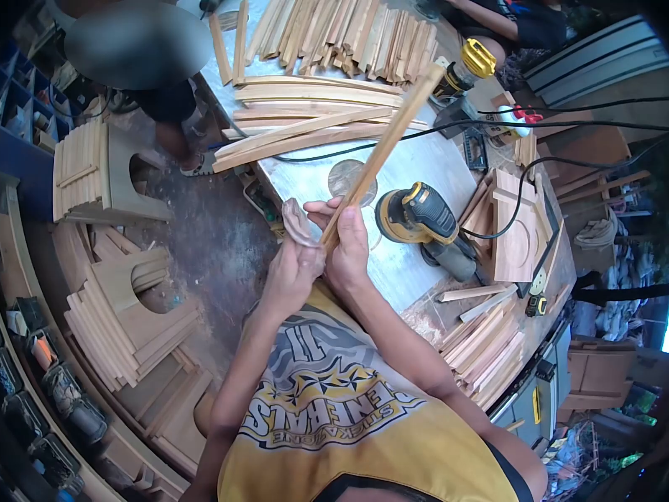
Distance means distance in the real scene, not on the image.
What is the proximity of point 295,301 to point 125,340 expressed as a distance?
78.1cm

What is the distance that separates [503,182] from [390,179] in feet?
0.887

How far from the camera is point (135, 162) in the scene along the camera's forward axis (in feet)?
3.570

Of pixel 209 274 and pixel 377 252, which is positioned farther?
pixel 209 274

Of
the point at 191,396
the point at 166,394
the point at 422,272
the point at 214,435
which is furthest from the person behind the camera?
the point at 191,396

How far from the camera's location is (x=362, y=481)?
0.490 ft

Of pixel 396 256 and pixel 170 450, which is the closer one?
pixel 396 256

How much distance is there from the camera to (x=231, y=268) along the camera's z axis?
1259mm

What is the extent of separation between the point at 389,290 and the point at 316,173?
0.302 metres

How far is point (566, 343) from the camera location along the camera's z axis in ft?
2.488

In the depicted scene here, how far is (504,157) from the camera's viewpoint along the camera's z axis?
0.683m

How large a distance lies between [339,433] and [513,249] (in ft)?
1.779

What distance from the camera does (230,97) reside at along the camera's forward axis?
47.5cm

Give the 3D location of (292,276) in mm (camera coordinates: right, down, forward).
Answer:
(-58, 34, 352)

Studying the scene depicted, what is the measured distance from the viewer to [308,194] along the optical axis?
51.8cm

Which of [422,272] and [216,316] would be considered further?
[216,316]

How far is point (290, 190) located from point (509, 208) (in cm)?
48.9

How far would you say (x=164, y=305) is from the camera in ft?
3.663

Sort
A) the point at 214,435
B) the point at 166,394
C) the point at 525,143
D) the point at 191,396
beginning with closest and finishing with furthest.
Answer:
the point at 214,435
the point at 525,143
the point at 166,394
the point at 191,396

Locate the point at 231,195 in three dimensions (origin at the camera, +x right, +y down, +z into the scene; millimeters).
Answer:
(-538, -295, 1251)

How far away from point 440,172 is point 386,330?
1.453 ft

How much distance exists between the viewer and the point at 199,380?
3.662 ft

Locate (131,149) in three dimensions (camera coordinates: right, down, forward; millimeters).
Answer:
(-878, -454, 796)
